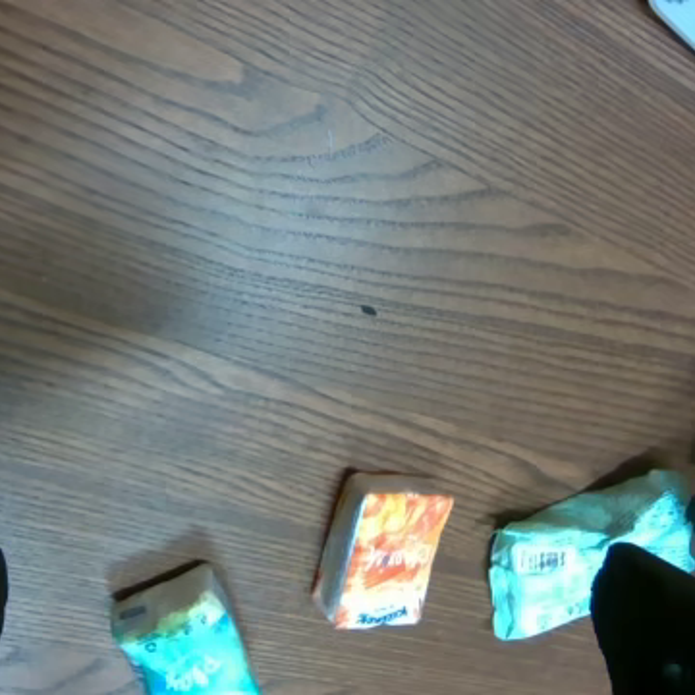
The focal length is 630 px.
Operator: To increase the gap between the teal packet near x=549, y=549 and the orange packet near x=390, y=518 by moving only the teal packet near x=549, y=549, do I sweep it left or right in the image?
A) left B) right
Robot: B)
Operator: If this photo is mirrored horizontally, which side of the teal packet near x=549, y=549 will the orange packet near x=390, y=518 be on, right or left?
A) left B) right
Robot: B)
